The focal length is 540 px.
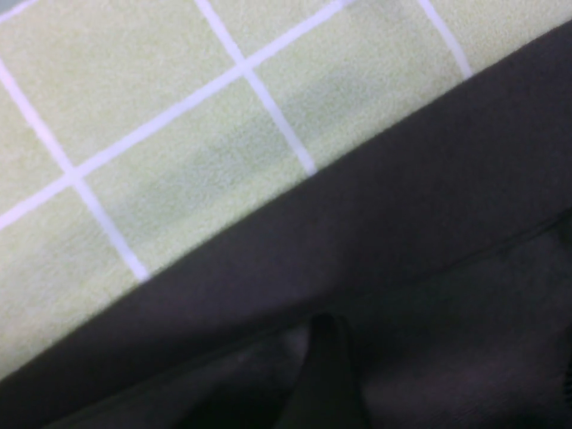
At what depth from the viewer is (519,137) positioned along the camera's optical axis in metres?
0.135

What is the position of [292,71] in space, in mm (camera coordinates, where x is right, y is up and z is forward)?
(2, 34, 128)

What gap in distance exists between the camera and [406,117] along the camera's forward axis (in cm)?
13.1

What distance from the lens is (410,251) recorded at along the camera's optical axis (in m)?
0.129

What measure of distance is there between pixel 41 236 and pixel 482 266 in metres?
0.102

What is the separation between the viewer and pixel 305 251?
0.125m

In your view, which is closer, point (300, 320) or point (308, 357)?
point (308, 357)

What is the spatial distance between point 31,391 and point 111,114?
0.063 meters

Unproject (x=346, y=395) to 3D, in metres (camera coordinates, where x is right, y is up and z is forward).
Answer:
(0.010, -0.030, 0.089)

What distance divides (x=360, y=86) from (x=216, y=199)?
0.044m

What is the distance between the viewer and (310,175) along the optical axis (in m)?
0.129

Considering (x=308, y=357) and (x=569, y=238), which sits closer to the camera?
(x=308, y=357)

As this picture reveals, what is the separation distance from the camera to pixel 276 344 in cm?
12.1

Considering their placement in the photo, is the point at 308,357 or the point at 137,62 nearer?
the point at 308,357

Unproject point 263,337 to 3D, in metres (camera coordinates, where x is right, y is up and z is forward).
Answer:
(-0.005, -0.028, 0.121)

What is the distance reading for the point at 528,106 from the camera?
0.444 ft

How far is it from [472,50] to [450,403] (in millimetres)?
85

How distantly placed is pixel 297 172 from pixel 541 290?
0.064 m

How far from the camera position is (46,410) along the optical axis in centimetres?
11.3

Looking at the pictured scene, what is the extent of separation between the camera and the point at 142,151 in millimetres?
121

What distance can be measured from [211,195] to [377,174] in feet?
0.130
